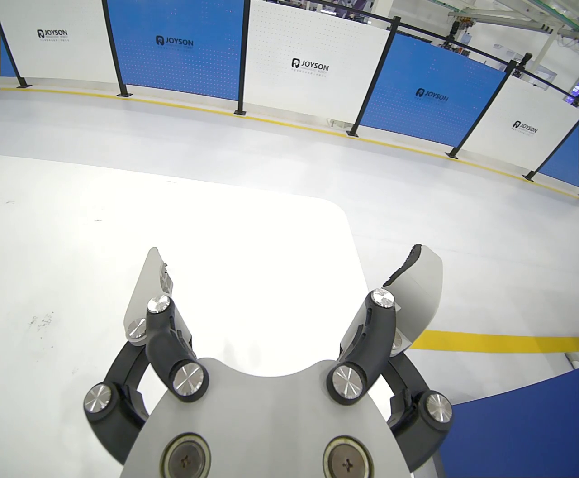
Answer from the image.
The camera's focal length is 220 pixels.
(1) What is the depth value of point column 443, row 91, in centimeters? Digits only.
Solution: 213.6
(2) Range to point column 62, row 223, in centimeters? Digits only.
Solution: 34.2
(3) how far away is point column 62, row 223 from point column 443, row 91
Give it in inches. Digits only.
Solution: 126.8
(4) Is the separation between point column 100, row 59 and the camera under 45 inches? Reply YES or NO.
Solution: NO
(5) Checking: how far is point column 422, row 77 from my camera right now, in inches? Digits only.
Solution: 81.5
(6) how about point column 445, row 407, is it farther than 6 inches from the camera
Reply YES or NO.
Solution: NO
